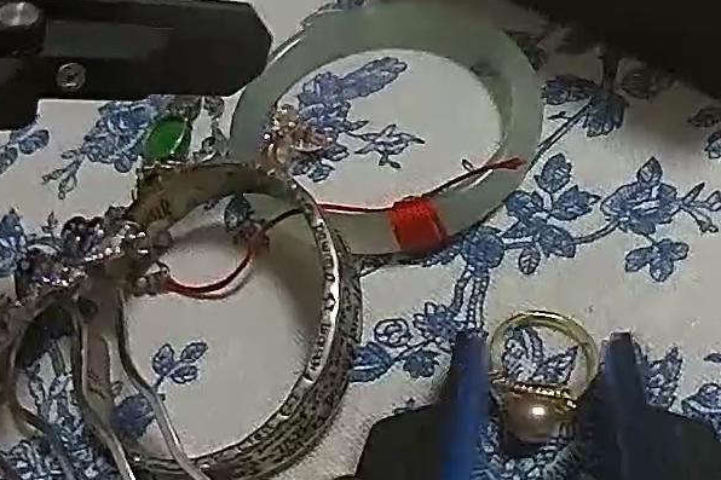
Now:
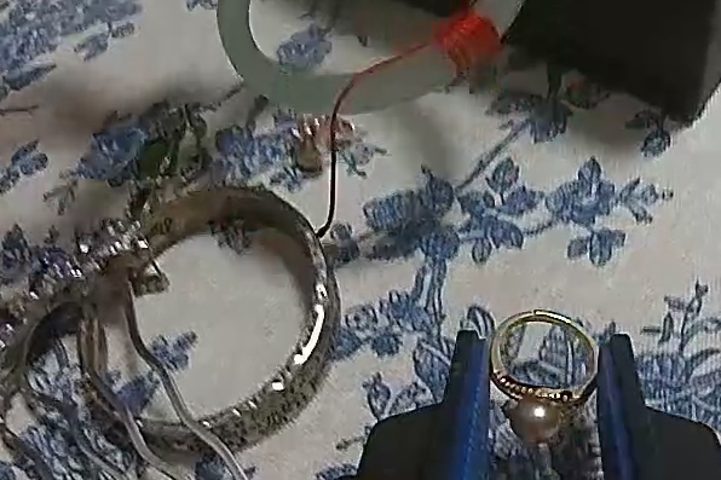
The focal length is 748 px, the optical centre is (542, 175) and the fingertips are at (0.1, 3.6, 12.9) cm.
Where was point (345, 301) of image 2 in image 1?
[374, 313]
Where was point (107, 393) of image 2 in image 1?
[102, 411]
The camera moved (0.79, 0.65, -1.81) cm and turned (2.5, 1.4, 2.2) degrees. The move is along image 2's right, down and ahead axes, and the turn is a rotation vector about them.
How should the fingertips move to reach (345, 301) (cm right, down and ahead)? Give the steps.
In image 1: (374, 313)
Lens distortion: small
Corrected for the turn = (374, 313) rotated by (-2.5, -1.4, -2.2) degrees = (359, 355)
Parallax in y = 355 − 301 = 54 px
Pixels from centre = 355 − 175 = 180 px
Depth = (focal length × move down − pixels from centre × move ahead) ÷ parallax = (748 × 0.65 − 180 × (-1.81)) ÷ 54 = (486.2 − (-325.8)) ÷ 54 = 812 ÷ 54 = 15.0 cm
Right of the camera ≈ -4.1 cm
Down from the camera ≈ 2.6 cm
From the fingertips = (right, down, depth) − fingertips = (-4.1, 2.6, 15.0) − (0.1, 3.6, 12.9) = (-4.2, -1.0, 2.1) cm
Would the fingertips close on that exact spot? no
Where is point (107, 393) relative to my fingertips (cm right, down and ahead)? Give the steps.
In image 1: (102, 411)
Lens distortion: large, but it has little effect on this depth
Corrected for the turn = (102, 411) rotated by (-2.5, -1.4, -2.2) degrees = (80, 469)
Parallax in y = 469 − 393 = 76 px
Pixels from centre = 469 − 175 = 294 px
Depth = (focal length × move down − pixels from centre × move ahead) ÷ parallax = (748 × 0.65 − 294 × (-1.81)) ÷ 76 = (486.2 − (-532.14)) ÷ 76 = 1018.34 ÷ 76 = 13.4 cm
Right of the camera ≈ -9.2 cm
Down from the camera ≈ 4.6 cm
From the fingertips = (right, down, depth) − fingertips = (-9.2, 4.6, 13.4) − (0.1, 3.6, 12.9) = (-9.3, 1.0, 0.5) cm
Would the fingertips close on that exact spot? no
